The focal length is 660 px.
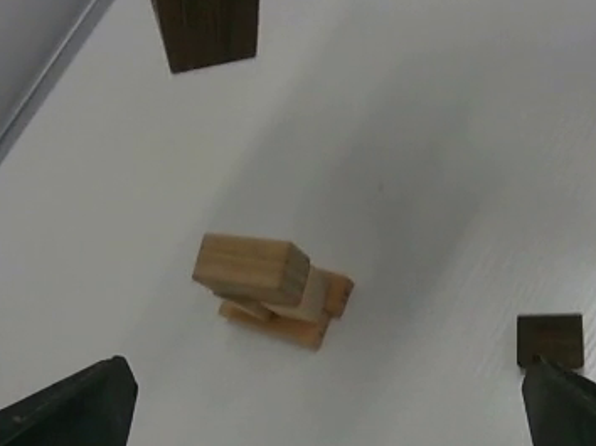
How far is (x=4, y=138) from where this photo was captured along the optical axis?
2.124ft

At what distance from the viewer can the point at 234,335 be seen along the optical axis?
1.478ft

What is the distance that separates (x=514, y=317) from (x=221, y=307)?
0.196 metres

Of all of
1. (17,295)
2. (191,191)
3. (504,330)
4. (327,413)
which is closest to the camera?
(504,330)

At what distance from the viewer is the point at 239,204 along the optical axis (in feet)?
1.617

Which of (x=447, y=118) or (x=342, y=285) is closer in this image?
(x=342, y=285)

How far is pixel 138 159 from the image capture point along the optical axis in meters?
0.554

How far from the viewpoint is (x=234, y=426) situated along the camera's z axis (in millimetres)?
424

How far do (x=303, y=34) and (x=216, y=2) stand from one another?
345mm

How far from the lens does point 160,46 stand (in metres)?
0.596

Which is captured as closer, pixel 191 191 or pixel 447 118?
pixel 447 118

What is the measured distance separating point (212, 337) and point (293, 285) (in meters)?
0.103

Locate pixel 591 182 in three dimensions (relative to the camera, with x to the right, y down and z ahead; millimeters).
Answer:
(177, -25, 389)

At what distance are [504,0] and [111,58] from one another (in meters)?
0.342

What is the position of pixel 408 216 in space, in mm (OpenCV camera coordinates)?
(73, -4, 431)

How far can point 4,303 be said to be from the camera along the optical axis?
21.82 inches

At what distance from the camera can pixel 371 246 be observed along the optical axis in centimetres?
43.4

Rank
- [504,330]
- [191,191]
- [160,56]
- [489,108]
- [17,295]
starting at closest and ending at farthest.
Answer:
[504,330]
[489,108]
[191,191]
[17,295]
[160,56]

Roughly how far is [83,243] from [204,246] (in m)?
0.184

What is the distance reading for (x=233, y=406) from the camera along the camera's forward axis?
430mm

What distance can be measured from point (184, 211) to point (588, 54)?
30.4 cm

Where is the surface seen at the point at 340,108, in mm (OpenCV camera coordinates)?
(32, -82, 489)

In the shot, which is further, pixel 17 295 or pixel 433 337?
pixel 17 295
